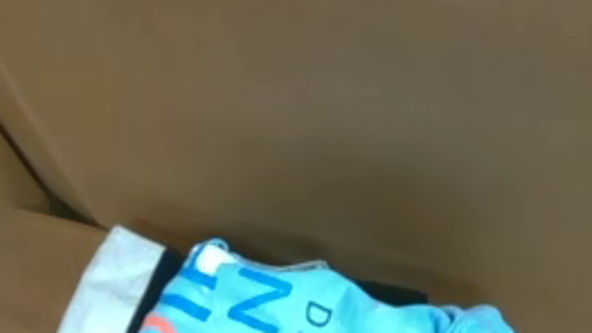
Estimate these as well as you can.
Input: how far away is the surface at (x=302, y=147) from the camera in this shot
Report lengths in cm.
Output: 42.4 cm
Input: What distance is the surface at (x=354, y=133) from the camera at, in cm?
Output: 39.8 cm
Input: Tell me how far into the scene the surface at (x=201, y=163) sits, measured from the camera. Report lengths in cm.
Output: 47.7 cm
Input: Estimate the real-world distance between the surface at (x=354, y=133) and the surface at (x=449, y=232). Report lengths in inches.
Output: 4.0 in
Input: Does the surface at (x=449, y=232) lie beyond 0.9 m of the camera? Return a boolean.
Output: False
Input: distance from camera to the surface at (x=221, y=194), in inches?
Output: 19.9 in
